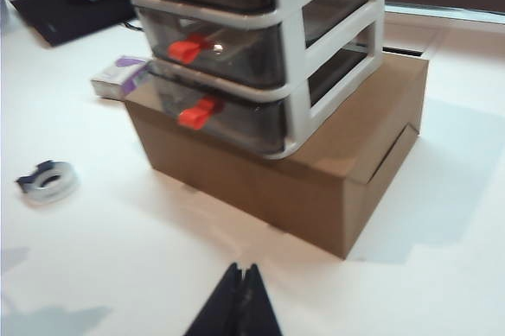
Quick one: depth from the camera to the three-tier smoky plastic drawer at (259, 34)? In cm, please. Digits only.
22.5
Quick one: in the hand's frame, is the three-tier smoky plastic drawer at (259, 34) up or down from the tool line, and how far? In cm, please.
1.0 up
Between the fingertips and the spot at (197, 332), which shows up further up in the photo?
the fingertips
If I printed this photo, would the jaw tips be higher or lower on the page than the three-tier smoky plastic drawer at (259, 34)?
lower
